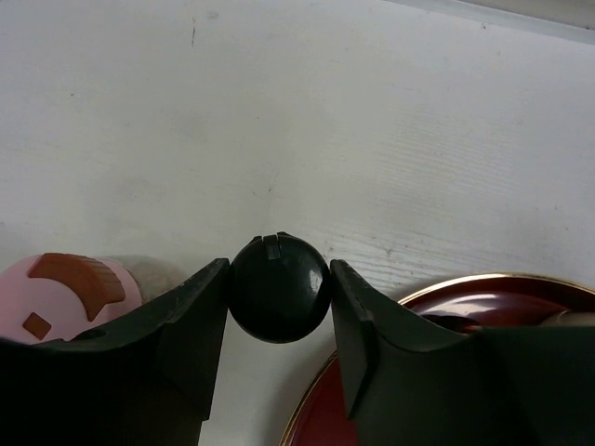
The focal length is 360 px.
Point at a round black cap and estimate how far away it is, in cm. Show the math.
Pixel: (279, 290)
Opposite edges: (278, 232), (278, 343)
Span in the image = 343 − 232 = 111 px
True span ≈ 4.2 cm
Distance from the camera = focal length × true span / span in the image = 360 × 4.2 / 111 = 13.6 cm
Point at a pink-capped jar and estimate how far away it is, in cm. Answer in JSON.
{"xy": [69, 296], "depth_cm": 13.1}
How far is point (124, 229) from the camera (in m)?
0.243
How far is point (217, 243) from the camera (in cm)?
24.4
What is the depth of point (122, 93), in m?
0.261
